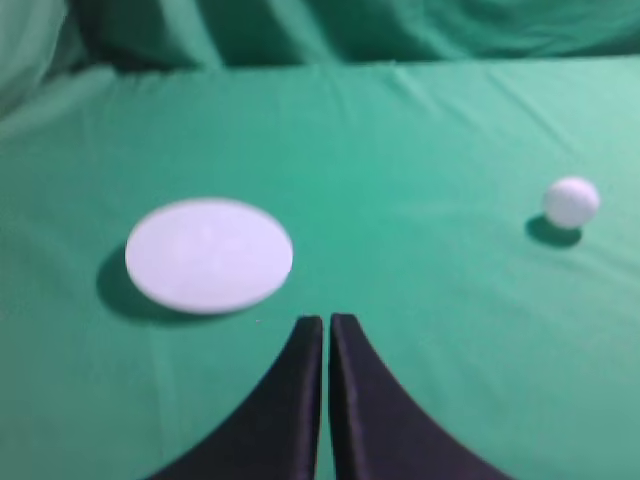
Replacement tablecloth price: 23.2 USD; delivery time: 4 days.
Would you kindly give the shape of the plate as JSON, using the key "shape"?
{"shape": "round"}
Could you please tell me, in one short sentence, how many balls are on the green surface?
There is one ball on the green surface.
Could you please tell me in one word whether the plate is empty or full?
Empty
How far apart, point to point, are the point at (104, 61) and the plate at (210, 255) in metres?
That's roughly 0.448 m.
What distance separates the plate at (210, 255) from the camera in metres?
Looks like 0.359 m.
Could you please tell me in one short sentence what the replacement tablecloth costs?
The replacement tablecloth costs 23.2 USD.
